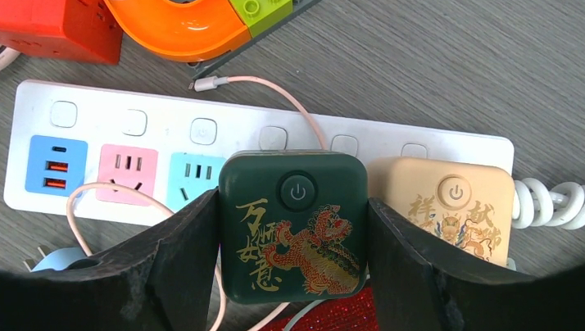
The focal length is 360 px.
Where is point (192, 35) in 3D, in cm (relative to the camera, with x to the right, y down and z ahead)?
(-6.1, -7.9, 21.6)

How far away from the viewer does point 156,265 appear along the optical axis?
0.082 meters

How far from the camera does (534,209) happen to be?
0.699ft

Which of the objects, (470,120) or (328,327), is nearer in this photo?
(328,327)

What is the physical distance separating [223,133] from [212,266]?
3.82 inches

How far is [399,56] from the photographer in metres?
0.238

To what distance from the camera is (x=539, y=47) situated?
0.778 feet

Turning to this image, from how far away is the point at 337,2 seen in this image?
23.9 centimetres

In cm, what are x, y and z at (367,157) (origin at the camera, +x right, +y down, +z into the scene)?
(4.4, -0.5, 20.8)

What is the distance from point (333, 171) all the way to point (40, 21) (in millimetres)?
170

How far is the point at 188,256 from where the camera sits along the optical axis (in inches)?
4.05

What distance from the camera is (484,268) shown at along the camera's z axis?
0.240 ft

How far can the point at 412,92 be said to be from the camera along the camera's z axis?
238mm

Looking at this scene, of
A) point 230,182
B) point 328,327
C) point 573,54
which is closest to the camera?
point 230,182

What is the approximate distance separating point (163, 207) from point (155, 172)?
2.1cm

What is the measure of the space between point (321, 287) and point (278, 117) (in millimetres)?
108

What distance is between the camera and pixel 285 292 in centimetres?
13.1

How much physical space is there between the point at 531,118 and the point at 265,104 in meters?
0.183

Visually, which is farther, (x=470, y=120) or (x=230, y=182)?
(x=470, y=120)

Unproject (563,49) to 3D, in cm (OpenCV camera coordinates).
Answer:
(18.7, -8.0, 23.7)

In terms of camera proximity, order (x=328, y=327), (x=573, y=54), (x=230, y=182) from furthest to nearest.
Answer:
(x=573, y=54), (x=328, y=327), (x=230, y=182)

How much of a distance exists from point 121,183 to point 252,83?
4.05 inches

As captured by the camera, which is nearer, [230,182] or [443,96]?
[230,182]
